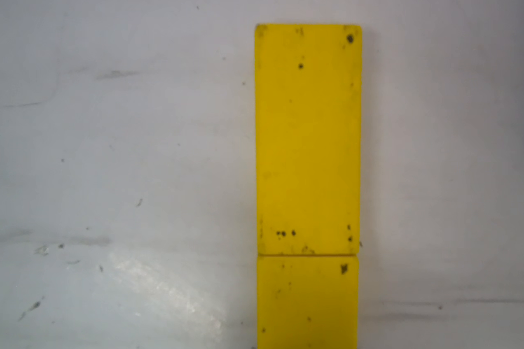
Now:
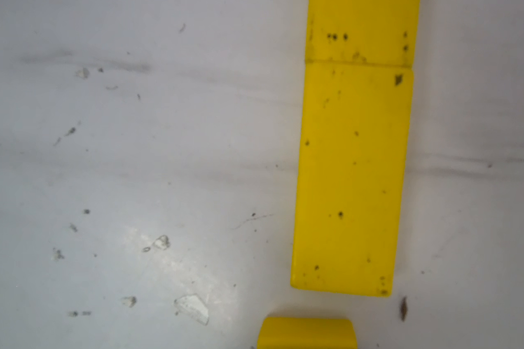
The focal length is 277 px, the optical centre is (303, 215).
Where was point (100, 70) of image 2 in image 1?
[60, 246]
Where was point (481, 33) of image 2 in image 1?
[425, 190]
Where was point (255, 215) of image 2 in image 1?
out of view
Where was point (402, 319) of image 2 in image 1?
out of view
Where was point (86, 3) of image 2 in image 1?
[41, 185]
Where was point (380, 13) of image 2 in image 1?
[325, 206]
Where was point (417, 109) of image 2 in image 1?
[371, 261]
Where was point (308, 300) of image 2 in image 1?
out of view
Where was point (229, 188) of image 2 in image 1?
[197, 346]
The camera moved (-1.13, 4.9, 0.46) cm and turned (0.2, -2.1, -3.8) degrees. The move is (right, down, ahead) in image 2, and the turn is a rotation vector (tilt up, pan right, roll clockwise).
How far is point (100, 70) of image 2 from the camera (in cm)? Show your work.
Same point in image 1: (60, 246)
Lens distortion: small, but non-square pixels can throw off triangulation
Depth ~ 9.0 cm
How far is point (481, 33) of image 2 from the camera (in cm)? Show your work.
Same point in image 1: (425, 190)
Lens distortion: small, but non-square pixels can throw off triangulation
Depth ~ 8.7 cm
